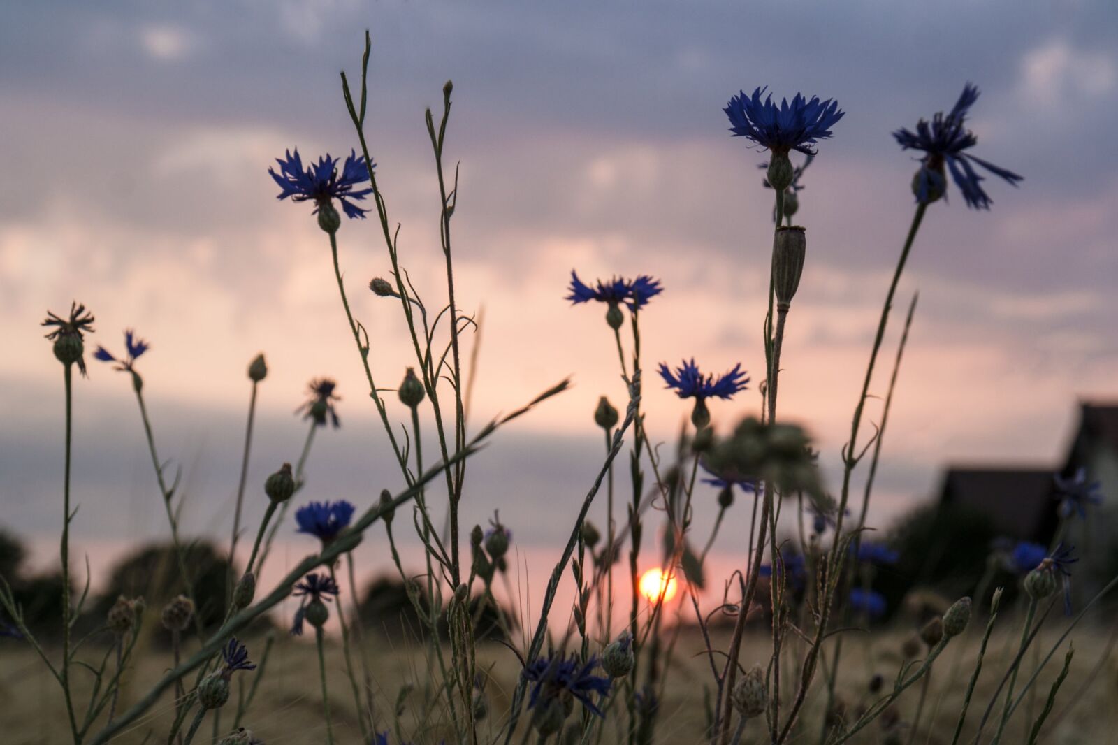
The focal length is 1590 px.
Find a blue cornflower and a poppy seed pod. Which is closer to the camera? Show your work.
Blue cornflower: at (950, 154), depth ≈ 37.5 cm
Poppy seed pod: at (788, 263), depth ≈ 41.3 cm
Depths: 37.5 < 41.3
Answer: blue cornflower
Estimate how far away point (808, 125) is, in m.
0.425
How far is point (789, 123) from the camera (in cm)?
42.3
